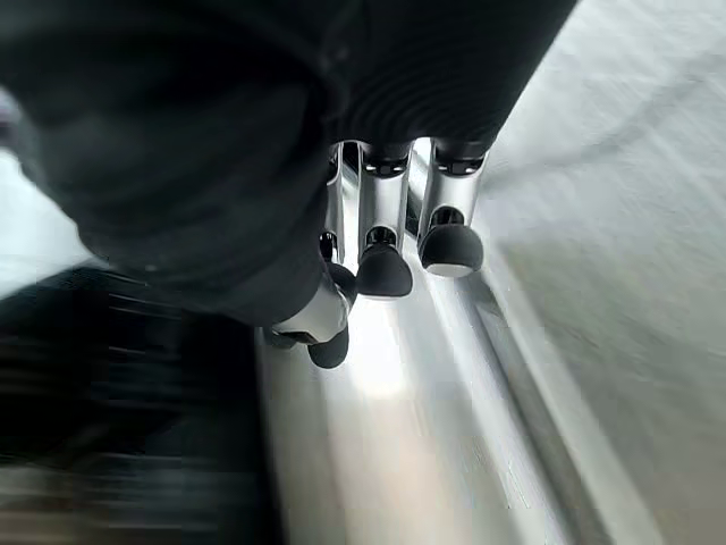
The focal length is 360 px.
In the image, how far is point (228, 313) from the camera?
74 millimetres

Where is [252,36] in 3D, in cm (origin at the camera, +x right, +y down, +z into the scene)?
(-1.2, -3.3, 4.7)

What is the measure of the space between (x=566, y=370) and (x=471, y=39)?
0.584 feet

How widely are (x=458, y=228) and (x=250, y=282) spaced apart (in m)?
0.089

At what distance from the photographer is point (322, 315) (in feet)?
0.312

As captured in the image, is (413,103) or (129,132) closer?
(129,132)

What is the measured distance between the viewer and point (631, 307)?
18.1 centimetres

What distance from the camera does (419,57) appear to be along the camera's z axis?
64 millimetres

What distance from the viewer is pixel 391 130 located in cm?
8.3

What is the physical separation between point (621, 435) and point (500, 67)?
0.182 m

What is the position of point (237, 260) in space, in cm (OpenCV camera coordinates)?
(-1.9, -0.5, 6.2)

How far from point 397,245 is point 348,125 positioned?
0.074 metres

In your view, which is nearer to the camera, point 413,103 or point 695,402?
point 413,103

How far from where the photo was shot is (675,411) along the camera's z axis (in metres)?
0.162

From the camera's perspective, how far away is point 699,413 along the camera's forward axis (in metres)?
0.158

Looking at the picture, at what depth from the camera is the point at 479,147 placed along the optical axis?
104mm

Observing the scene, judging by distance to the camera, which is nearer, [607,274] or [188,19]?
[188,19]

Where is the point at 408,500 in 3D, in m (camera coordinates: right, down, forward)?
(0.033, 0.110, 0.188)

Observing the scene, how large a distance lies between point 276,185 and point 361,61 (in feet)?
0.093

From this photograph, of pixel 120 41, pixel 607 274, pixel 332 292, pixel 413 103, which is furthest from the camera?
pixel 607 274

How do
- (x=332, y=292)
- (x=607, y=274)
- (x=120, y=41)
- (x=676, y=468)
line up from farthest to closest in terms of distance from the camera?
(x=607, y=274)
(x=676, y=468)
(x=332, y=292)
(x=120, y=41)

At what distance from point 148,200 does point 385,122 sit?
0.055 meters

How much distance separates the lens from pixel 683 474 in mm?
154
